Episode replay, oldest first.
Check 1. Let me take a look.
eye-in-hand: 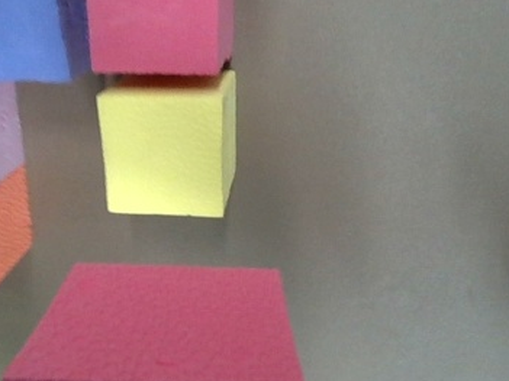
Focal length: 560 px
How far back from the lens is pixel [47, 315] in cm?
12.6 cm
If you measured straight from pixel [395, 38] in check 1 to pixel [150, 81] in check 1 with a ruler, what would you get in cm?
12.9 cm
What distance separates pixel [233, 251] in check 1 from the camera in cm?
35.4 cm
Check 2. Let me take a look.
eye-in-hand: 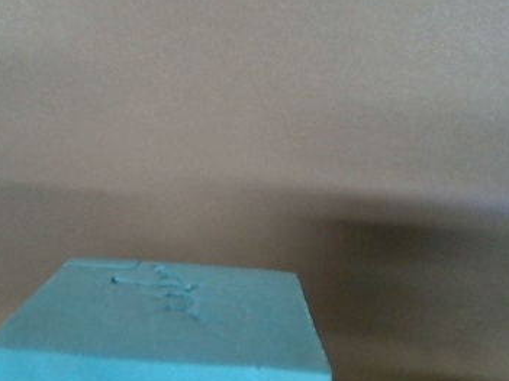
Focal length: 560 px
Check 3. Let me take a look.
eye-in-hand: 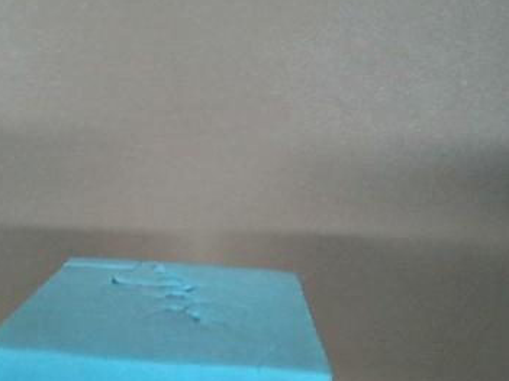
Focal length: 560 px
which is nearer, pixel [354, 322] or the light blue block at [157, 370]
The light blue block at [157, 370]
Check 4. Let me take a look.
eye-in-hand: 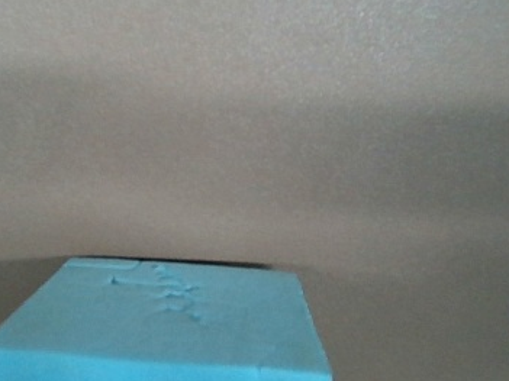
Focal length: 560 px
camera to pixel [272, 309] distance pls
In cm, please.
12.7 cm
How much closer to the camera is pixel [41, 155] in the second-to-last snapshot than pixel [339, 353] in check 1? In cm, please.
14.0 cm
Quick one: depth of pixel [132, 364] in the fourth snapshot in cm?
9.5 cm
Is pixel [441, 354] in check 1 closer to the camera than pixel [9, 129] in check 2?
No
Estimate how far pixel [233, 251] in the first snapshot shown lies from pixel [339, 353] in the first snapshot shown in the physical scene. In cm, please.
10.1 cm
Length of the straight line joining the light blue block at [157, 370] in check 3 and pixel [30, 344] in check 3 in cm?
2.3 cm
